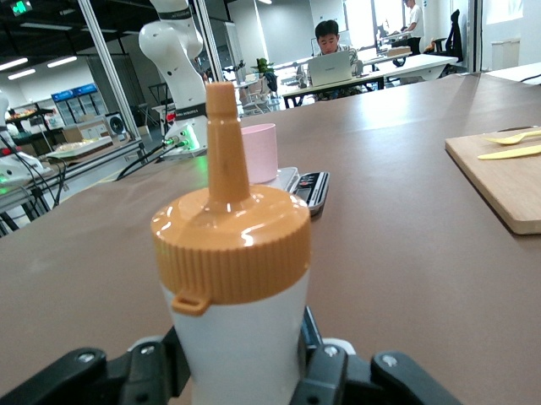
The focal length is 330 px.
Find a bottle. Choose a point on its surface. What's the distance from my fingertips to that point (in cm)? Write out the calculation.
Where the fingertips would meet: at (251, 322), depth ≈ 16.4 cm
Bottle: at (232, 240), depth ≈ 9.4 cm
Forward = object depth - fingertip depth = 9.4 - 16.4 = -7.0 cm
Right of the fingertips ≈ -0.1 cm
Down from the fingertips ≈ -4.9 cm
Straight-line distance = sqrt(forward^2 + right^2 + down^2) = sqrt((-7.0)^2 + (-0.1)^2 + (-4.9)^2) = 8.5 cm
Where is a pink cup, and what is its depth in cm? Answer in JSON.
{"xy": [258, 137], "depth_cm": 48.3}
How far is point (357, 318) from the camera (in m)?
0.267
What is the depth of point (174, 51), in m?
0.948
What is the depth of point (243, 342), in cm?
10.5
